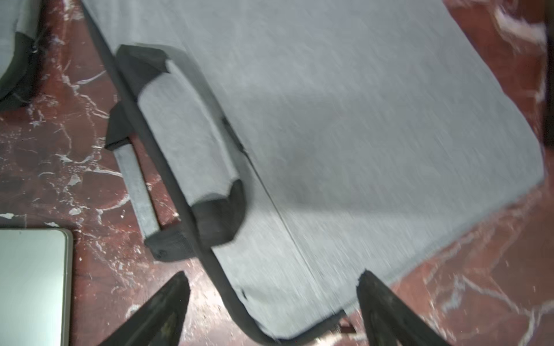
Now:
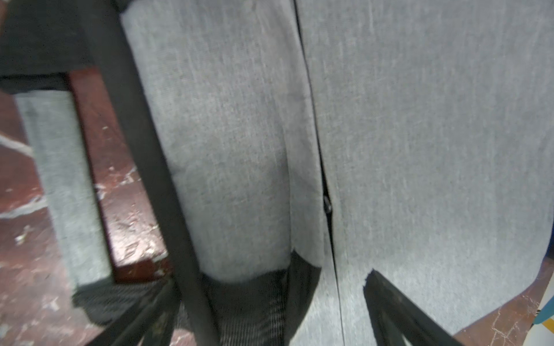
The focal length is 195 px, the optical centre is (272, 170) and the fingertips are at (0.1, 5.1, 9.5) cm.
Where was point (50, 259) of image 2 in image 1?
[134, 225]
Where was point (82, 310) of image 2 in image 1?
[149, 249]
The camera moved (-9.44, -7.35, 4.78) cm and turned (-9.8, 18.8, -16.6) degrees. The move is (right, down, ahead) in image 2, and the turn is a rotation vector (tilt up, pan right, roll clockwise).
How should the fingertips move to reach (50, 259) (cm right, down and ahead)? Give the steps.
Match in image 1: (134, 225)
Lens distortion: small
Without the rotation = (134, 225) rotated by (9.8, -18.8, 16.6) degrees = (-2, 137)
Disparity in y = 137 − 259 = -122 px
Pixels from centre = 137 − 170 = -33 px
Depth = (focal length × move down − pixels from centre × move ahead) / disparity = (195 × (-7.35) − (-33) × 4.78) / (-122) = (-1433.25 − (-157.74)) / (-122) = -1275.51 / (-122) = 10.5 cm
Right of the camera ≈ -12.0 cm
Down from the camera ≈ 4.4 cm
Offset = (right, down, depth) − fingertips = (-12.0, 4.4, 10.5) − (0.1, 5.1, 9.5) = (-12.1, -0.7, 1.0) cm
Would the fingertips close on that exact spot? no
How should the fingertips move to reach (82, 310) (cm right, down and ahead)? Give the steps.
Match in image 1: (149, 249)
Lens distortion: small
Without the rotation = (149, 249) rotated by (9.8, -18.8, 16.6) degrees = (21, 173)
Disparity in y = 173 − 310 = -137 px
Pixels from centre = 173 − 170 = 3 px
Depth = (focal length × move down − pixels from centre × move ahead) / disparity = (195 × (-7.35) − 3 × 4.78) / (-137) = (-1433.25 − 14.34) / (-137) = -1447.59 / (-137) = 10.6 cm
Right of the camera ≈ -10.3 cm
Down from the camera ≈ 7.2 cm
Offset = (right, down, depth) − fingertips = (-10.3, 7.2, 10.6) − (0.1, 5.1, 9.5) = (-10.4, 2.1, 1.1) cm
Would the fingertips close on that exact spot? no
